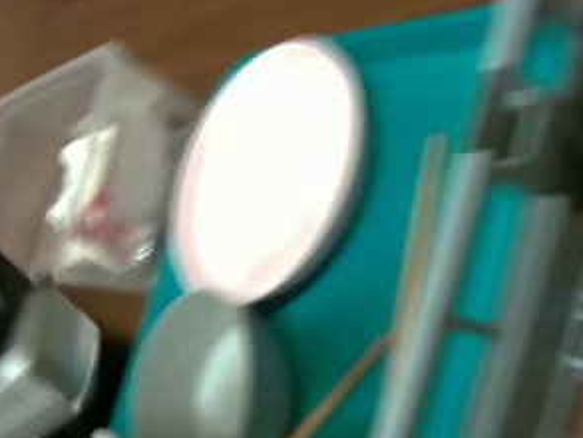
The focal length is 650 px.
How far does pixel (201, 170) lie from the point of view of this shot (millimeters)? 502 millimeters from the camera.
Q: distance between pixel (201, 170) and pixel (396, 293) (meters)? It's about 0.218 meters.
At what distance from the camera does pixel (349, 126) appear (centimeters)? 39.9 centimeters from the camera.
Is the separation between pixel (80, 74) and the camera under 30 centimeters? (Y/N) N
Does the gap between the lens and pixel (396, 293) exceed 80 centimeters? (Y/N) N
